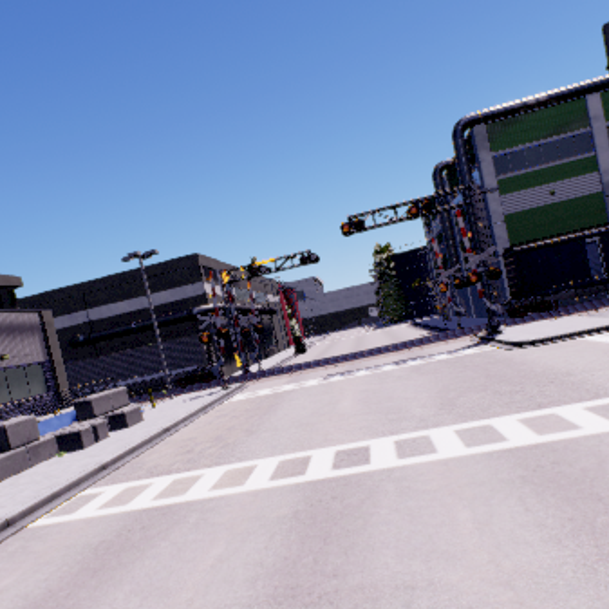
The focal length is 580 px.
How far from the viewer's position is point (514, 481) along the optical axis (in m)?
9.32

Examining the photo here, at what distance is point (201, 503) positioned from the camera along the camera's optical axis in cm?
1155

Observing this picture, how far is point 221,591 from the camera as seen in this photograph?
710 centimetres

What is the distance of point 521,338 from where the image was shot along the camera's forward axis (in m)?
29.4

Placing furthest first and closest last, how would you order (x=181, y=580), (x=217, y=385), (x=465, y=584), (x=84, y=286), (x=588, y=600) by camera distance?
(x=84, y=286) > (x=217, y=385) > (x=181, y=580) > (x=465, y=584) > (x=588, y=600)

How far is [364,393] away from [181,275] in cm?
2967

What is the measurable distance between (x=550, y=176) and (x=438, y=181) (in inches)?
628

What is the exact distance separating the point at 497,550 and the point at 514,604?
4.27 ft

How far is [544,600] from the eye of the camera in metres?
5.64

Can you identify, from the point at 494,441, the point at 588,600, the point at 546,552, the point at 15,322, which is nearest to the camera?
the point at 588,600

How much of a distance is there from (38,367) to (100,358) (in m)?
18.9

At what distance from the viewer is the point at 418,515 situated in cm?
857

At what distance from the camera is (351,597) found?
6.37 meters

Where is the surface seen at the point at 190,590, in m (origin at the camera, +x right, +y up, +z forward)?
(-1.54, -3.87, 7.32)

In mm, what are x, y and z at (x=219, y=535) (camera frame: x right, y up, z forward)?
(-1446, -3936, 9306)

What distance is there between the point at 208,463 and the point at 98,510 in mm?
3591

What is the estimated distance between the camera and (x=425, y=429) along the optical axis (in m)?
14.5

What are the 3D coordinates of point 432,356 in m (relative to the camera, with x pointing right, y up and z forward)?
(6.90, -3.09, 32.35)

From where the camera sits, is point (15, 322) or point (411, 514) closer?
point (411, 514)

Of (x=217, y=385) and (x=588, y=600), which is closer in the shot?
(x=588, y=600)

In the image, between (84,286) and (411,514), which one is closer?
(411,514)

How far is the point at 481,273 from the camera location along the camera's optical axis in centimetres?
3549

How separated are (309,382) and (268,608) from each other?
26158 millimetres
